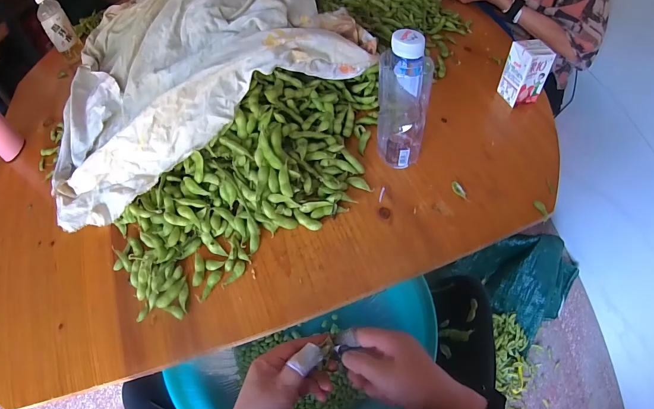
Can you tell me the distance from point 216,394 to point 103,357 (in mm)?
231

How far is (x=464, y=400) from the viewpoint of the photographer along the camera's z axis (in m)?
0.279

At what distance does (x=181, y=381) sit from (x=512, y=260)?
106.2 centimetres

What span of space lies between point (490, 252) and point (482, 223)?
2.761 ft

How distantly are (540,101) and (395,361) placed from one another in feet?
1.723

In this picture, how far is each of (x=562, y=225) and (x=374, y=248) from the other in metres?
1.280

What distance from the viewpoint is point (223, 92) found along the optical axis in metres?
0.413

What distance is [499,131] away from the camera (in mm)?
513

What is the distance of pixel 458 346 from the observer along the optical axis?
0.497 metres

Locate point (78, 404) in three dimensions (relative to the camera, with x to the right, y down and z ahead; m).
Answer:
(-0.923, 0.707, 0.966)

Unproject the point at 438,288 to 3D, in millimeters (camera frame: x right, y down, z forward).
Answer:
(180, 129, 553)

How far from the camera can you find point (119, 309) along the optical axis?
0.380 metres

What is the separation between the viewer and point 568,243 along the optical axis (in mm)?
1269

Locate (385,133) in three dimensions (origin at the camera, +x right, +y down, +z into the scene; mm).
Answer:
(70, -87, 433)

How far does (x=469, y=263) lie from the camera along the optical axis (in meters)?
1.160

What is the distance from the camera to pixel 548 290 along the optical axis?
108.9 cm

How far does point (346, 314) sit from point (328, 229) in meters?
0.295

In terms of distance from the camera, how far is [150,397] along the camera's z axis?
17.98 inches
